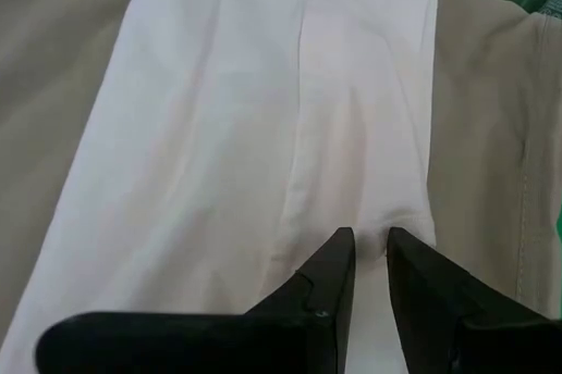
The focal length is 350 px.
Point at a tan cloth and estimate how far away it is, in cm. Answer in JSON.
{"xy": [511, 102], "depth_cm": 14.8}
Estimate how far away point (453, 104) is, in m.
0.15
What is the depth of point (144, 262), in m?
0.11
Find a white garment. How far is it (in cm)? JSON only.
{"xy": [254, 146], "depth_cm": 12.7}
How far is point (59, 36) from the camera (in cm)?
14.1
